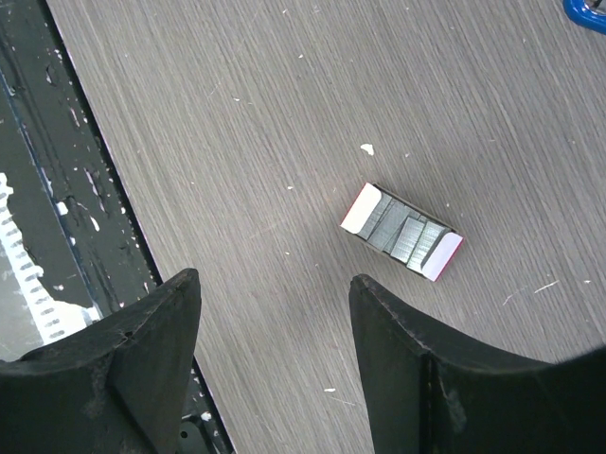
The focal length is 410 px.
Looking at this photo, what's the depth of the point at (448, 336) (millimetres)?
89 mm
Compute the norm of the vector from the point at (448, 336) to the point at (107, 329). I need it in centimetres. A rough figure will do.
7 cm
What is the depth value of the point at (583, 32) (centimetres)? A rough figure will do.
27 cm
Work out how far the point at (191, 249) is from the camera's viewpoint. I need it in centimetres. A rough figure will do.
32 cm
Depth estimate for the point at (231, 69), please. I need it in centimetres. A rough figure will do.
31 cm
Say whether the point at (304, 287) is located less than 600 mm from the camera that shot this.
yes
